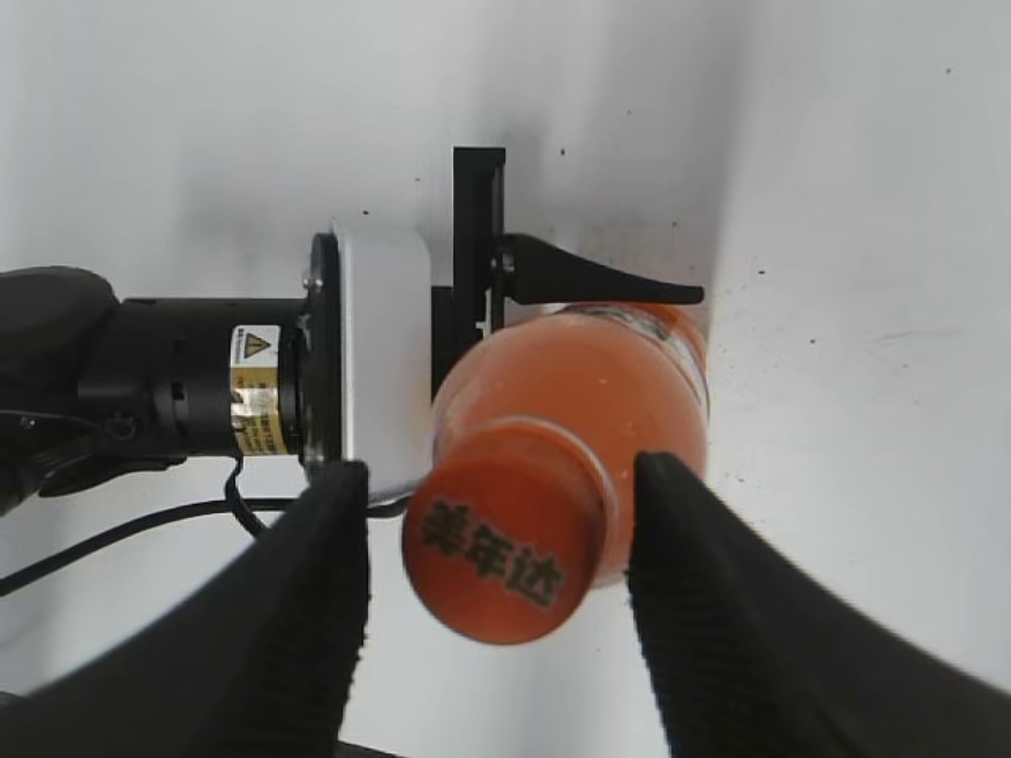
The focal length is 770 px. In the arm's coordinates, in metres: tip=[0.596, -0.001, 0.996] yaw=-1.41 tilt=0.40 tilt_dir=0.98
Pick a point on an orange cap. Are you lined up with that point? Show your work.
Orange cap: at (503, 525)
Where the gripper would land: (501, 513)
Offset right in the picture ≈ 0.003 m
Offset up in the picture ≈ 0.002 m
Picture right, in the arm's axes = (cos(yaw), sin(yaw)) = (cos(-1.41), sin(-1.41)) = (0.160, -0.987)
Picture up, in the arm's axes = (-sin(yaw), cos(yaw)) = (0.987, 0.160)
Move = offset right × picture right + offset up × picture up = 0.003 × (0.160, -0.987) + 0.002 × (0.987, 0.160) = (0.002, -0.003) m
New position = tip + move = (0.596, -0.001) + (0.002, -0.003) = (0.598, -0.004) m
Distance to move = √(0.002² + (-0.003)²) = 0.004 m
Lined up (within 0.02 m)? 0.004 < 0.02, so yes
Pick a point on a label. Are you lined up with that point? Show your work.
Label: at (255, 356)
Where the gripper would land: (501, 513)
Offset right in the picture ≈ -0.111 m
Offset up in the picture ≈ 0.004 m
Picture right, in the arm's axes = (cos(yaw), sin(yaw)) = (cos(-1.41), sin(-1.41)) = (0.160, -0.987)
Picture up, in the arm's axes = (-sin(yaw), cos(yaw)) = (0.987, 0.160)
Move = offset right × picture right + offset up × picture up = -0.111 × (0.160, -0.987) + 0.004 × (0.987, 0.160) = (-0.014, 0.110) m
New position = tip + move = (0.596, -0.001) + (-0.014, 0.110) = (0.582, 0.109) m
Distance to move = √((-0.014)² + 0.110²) = 0.111 m
Lined up (within 0.02 m)? 0.111 ≥ 0.02, so no
